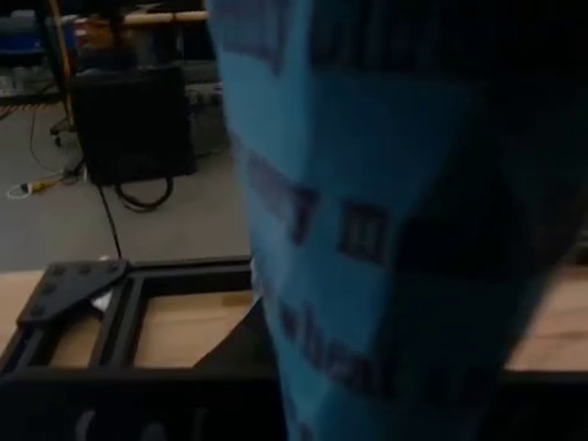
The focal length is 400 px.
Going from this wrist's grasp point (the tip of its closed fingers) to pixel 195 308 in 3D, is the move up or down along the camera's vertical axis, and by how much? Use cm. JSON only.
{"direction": "down", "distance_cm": 4.6}

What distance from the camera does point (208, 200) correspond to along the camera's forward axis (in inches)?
77.53

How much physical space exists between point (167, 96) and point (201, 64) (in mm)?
584

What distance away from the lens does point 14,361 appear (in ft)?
0.800

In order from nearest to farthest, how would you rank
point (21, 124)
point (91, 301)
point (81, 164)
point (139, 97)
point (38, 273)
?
1. point (91, 301)
2. point (38, 273)
3. point (139, 97)
4. point (81, 164)
5. point (21, 124)

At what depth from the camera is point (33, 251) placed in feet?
5.361

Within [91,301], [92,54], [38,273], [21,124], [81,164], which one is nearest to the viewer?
[91,301]

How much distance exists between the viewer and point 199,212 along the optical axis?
188.2 cm

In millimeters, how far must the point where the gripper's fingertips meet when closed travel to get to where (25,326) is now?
255

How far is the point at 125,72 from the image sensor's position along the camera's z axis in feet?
6.269

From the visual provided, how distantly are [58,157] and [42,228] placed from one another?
0.859 metres

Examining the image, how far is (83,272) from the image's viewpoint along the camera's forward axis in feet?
1.022

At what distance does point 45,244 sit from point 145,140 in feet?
2.358

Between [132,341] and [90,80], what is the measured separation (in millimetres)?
1916

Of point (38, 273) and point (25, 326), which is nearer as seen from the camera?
point (25, 326)

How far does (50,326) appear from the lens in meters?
0.268

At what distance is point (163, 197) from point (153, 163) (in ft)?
0.956

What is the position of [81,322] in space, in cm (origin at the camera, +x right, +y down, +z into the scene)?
(-15.8, 7.6, 28.1)

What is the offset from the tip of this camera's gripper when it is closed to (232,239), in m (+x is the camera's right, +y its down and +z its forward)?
(-0.271, 0.062, 1.590)

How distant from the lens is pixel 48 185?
213.9 cm

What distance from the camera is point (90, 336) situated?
270mm

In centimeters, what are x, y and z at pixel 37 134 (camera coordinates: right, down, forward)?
(-188.8, -63.6, 277.3)

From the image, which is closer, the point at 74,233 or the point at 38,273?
the point at 38,273

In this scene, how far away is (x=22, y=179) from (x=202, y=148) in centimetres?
107.3

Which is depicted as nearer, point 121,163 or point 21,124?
point 121,163

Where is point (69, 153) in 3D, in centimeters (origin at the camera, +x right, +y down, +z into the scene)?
(-146.7, -43.6, 247.9)
